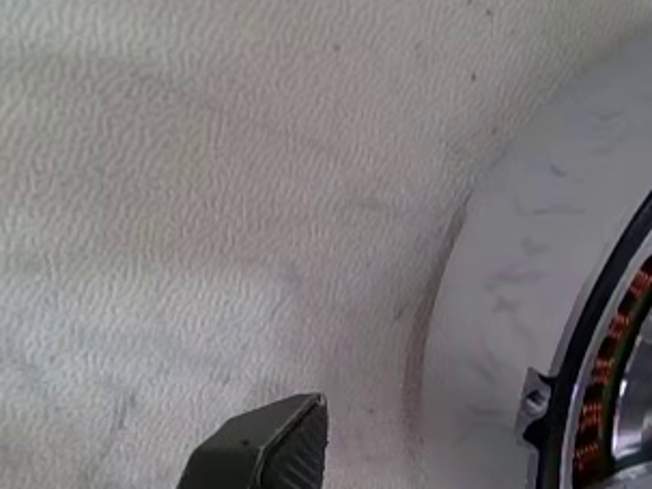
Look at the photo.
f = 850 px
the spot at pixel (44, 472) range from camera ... 9 centimeters
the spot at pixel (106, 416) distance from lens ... 9 centimeters
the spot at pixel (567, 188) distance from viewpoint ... 10 centimeters
